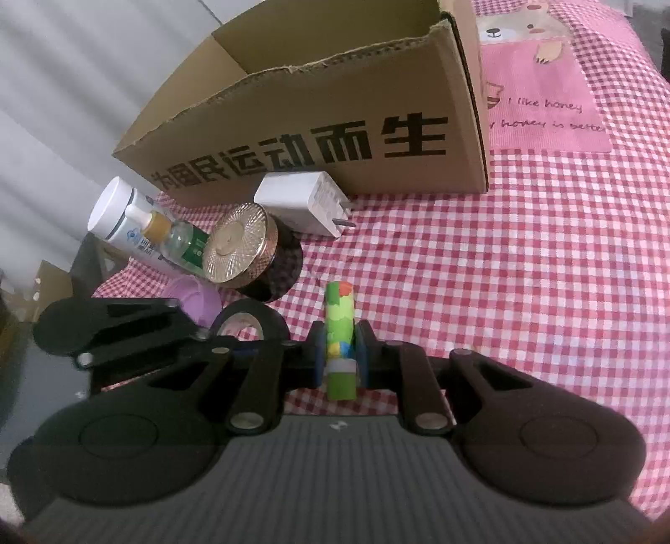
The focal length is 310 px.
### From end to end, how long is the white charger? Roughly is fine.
around 0.06 m

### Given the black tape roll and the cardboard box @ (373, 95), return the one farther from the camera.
the black tape roll

